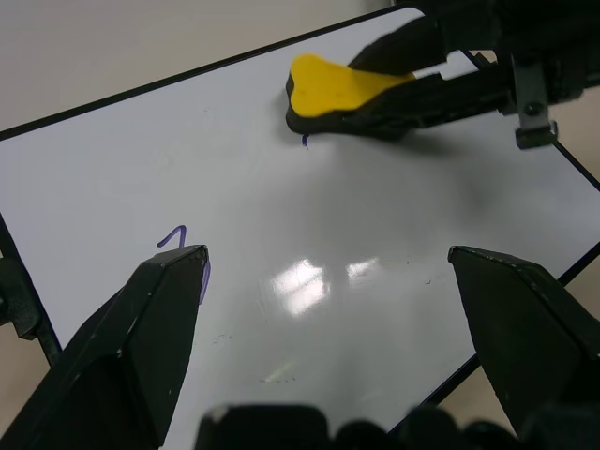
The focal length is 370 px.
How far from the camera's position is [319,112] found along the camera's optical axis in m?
0.180

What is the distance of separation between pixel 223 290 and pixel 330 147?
92 mm

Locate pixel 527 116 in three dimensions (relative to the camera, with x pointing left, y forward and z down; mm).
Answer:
(-84, 136, -41)

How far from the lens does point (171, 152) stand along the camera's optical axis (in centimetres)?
17.2

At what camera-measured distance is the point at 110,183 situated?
15.9 centimetres

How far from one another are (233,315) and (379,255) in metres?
0.071

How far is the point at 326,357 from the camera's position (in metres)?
0.148

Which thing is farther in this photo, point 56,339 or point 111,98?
point 111,98

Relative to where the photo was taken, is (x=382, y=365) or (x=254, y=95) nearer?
(x=382, y=365)

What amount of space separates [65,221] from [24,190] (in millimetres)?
22

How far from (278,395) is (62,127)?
148 mm

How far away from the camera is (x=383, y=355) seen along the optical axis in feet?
0.502

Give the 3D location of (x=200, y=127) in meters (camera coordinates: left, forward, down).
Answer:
(0.049, 0.182, -0.049)

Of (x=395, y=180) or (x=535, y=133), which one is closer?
(x=535, y=133)

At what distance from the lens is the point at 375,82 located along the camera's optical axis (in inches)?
7.33

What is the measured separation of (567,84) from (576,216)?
10.4cm

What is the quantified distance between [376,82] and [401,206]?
64mm

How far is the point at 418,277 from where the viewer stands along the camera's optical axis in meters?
0.171

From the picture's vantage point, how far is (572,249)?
19.8cm

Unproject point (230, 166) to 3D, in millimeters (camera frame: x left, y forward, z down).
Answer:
(33, 176, -29)

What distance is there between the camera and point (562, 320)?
64 mm
